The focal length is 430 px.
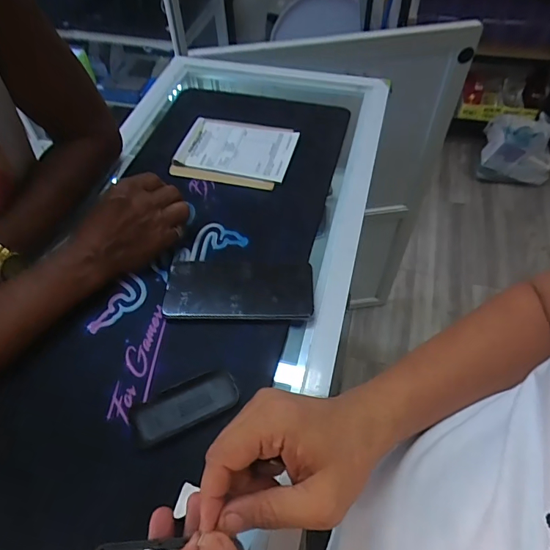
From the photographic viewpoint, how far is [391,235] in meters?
1.390

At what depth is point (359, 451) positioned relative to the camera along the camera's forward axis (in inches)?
10.89

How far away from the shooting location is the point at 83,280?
47.6cm

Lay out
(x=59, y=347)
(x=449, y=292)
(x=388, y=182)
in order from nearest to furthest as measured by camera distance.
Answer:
(x=59, y=347)
(x=388, y=182)
(x=449, y=292)

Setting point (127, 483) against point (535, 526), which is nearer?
point (535, 526)

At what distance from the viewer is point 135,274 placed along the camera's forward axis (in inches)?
20.47

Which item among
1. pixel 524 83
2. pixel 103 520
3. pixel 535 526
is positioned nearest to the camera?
pixel 535 526

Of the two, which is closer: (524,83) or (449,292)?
(449,292)

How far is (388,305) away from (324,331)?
1.294 m

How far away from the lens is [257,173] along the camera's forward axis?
614 mm

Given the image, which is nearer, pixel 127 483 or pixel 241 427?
pixel 241 427

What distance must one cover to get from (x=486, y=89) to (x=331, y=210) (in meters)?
1.766

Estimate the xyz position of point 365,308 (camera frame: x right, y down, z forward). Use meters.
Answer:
(0.355, 0.131, 1.667)

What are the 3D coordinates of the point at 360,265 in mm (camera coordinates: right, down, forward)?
(295, -32, 1469)

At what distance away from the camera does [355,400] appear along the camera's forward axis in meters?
0.318

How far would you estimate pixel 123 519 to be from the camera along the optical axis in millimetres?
366

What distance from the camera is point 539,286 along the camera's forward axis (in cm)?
39.2

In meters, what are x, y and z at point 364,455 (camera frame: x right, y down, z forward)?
(0.058, 0.117, 0.277)

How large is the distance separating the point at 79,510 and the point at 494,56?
250.2cm

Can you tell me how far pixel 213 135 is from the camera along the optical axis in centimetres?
67.9

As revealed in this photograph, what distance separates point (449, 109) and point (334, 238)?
74.5 centimetres

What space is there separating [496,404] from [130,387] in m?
0.334
